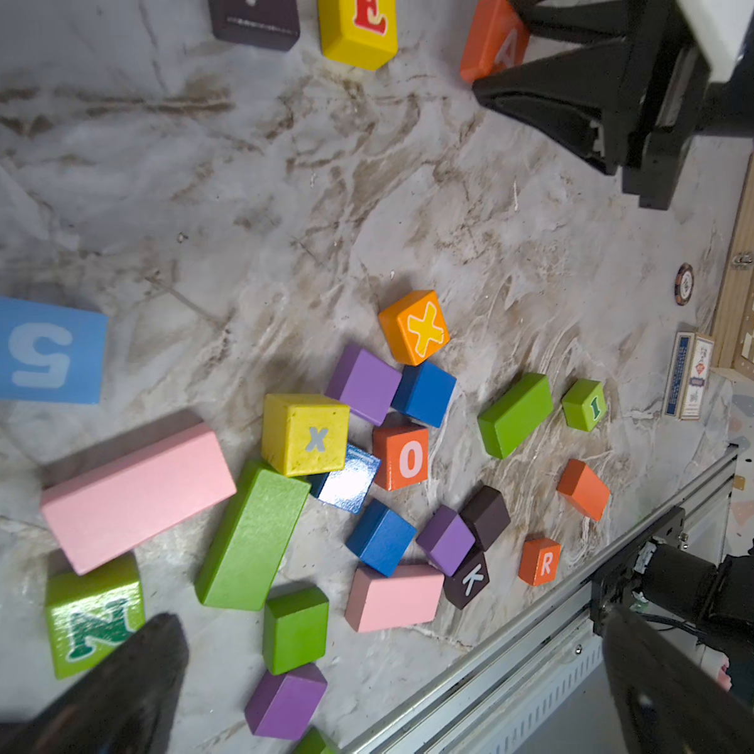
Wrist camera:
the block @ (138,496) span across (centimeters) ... 3
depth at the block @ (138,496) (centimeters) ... 16
